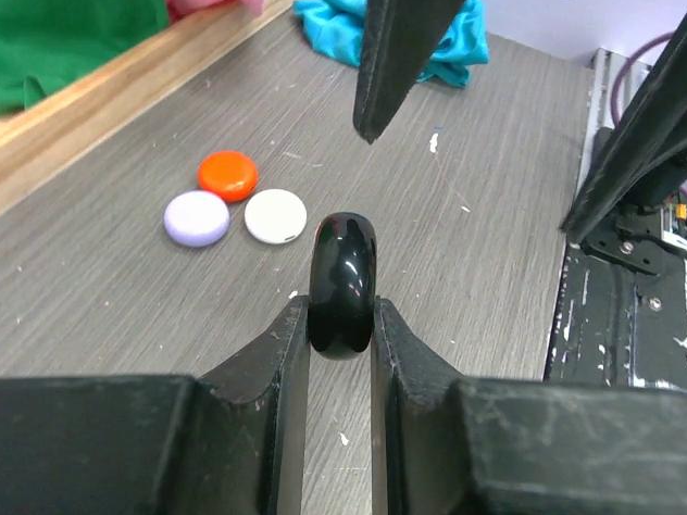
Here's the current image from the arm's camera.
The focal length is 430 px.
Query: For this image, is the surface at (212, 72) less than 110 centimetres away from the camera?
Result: yep
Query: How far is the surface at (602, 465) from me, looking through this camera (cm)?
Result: 3.0 centimetres
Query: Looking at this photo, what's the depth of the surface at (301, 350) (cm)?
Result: 12.1 centimetres
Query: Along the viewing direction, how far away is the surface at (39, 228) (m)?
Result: 0.321 metres
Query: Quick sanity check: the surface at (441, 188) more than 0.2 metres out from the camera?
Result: yep
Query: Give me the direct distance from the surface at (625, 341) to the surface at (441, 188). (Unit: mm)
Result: 200 millimetres
